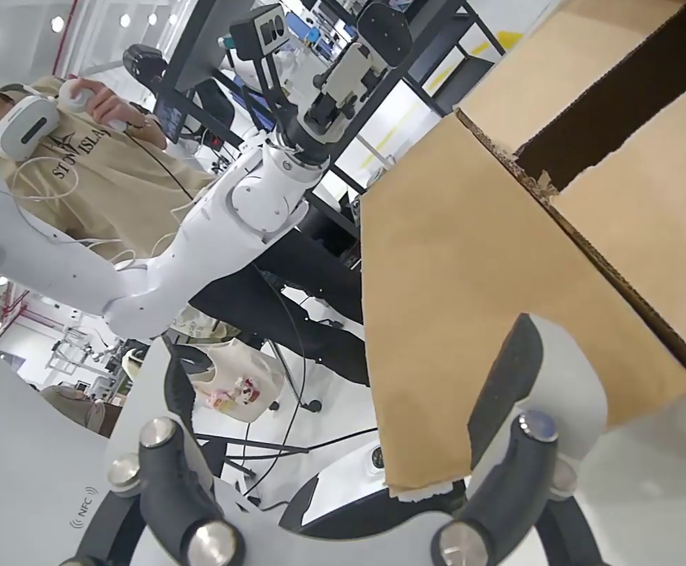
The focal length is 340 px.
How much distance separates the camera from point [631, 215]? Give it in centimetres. ~13.0 centimeters
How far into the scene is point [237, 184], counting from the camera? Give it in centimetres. ~44.8 centimeters
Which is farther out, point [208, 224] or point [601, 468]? point [208, 224]
